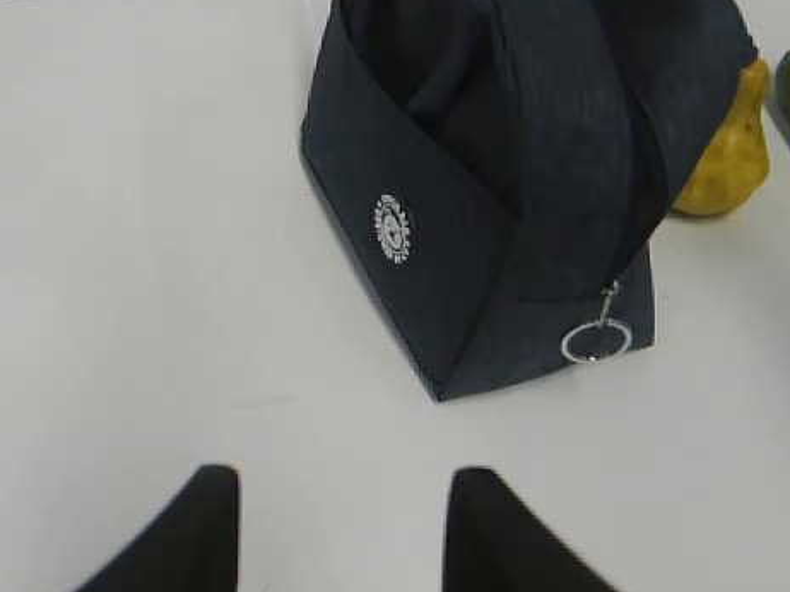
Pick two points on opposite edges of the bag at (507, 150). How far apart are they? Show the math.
Actual size ≈ 23.1 cm
Edge pixels: (301, 150), (766, 150)
Size in the image = 766 - 301 = 465 px
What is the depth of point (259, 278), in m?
0.417
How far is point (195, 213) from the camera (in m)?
0.451
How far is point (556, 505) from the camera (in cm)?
33.0
